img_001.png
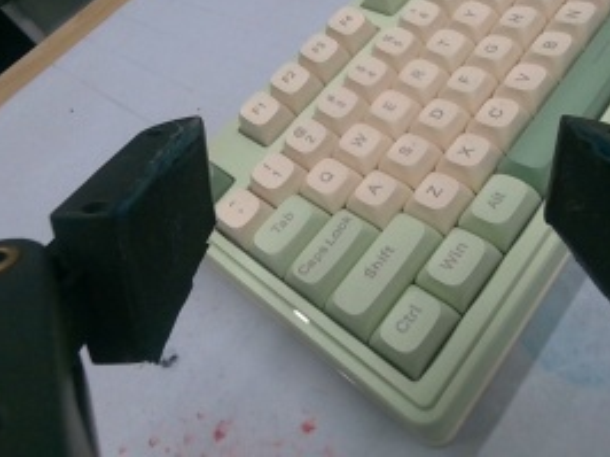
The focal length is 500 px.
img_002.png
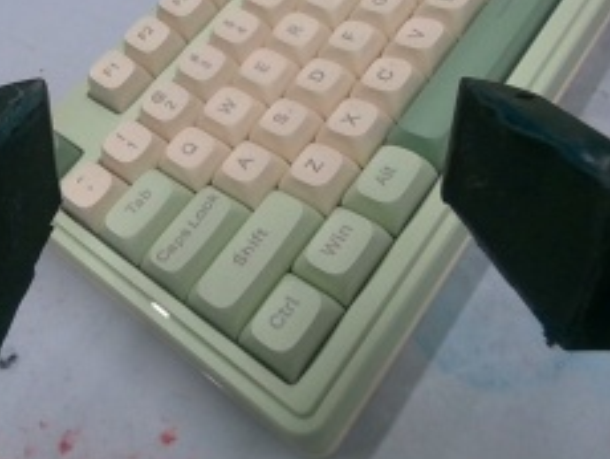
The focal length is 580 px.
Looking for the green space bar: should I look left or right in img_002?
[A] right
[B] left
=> A
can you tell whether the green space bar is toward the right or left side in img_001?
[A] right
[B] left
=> A
